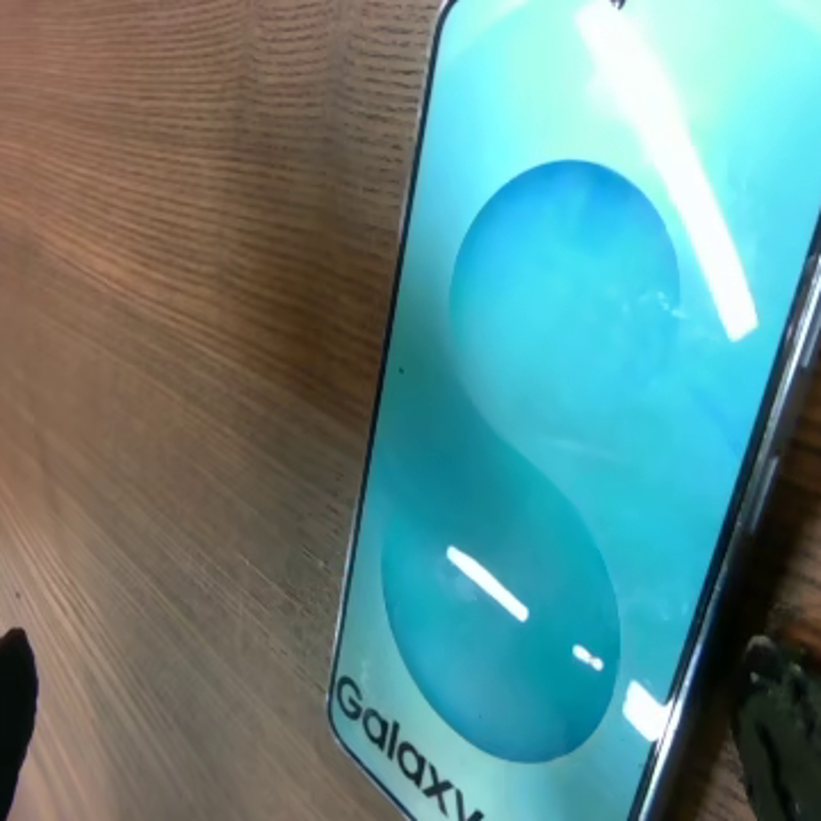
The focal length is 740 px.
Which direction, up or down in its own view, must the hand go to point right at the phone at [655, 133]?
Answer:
Up
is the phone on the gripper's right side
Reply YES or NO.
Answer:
YES
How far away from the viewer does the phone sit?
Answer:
3.6 inches
